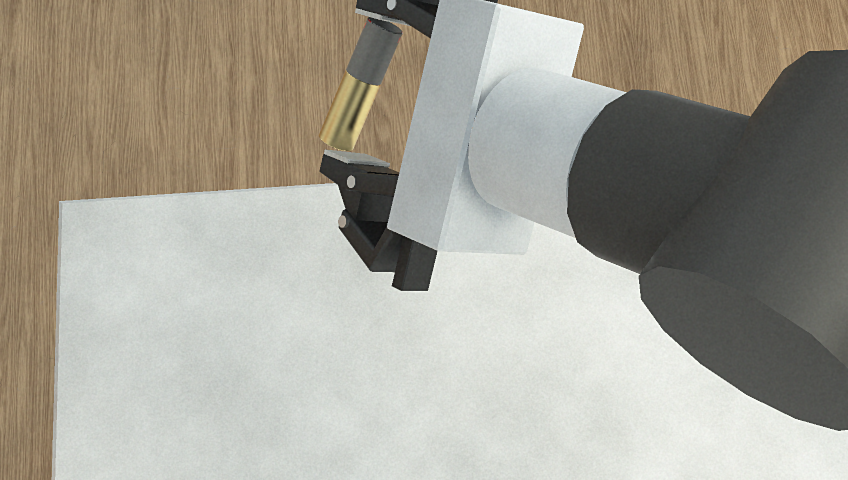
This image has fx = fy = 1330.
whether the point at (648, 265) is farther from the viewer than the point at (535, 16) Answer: no
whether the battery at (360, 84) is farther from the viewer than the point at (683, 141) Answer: yes
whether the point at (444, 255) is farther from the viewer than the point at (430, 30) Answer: yes
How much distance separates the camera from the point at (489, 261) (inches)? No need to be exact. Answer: 22 inches from the camera.
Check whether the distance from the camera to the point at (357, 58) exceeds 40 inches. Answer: no
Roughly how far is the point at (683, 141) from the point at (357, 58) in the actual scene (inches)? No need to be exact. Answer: I'd say 6 inches.
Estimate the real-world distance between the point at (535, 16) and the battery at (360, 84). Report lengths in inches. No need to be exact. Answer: Close to 3 inches.
